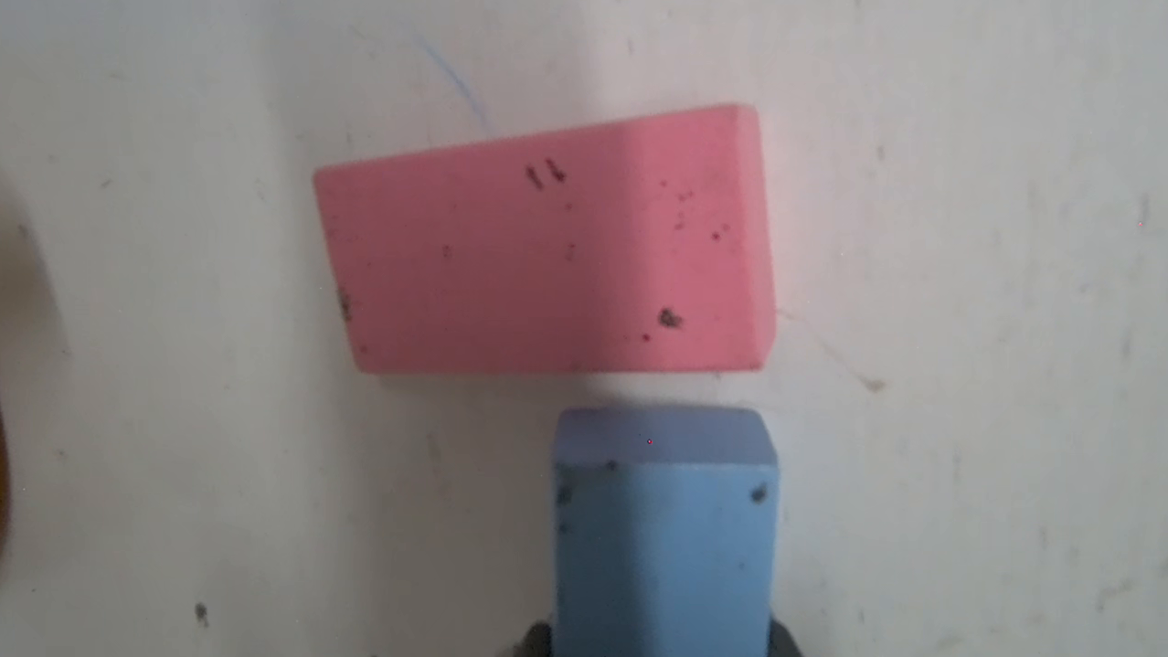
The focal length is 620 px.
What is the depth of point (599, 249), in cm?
7.3
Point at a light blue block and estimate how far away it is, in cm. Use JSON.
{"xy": [665, 561], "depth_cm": 7.9}
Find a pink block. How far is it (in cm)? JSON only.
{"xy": [551, 245], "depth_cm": 7.5}
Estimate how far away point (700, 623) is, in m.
0.080
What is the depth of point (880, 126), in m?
0.074
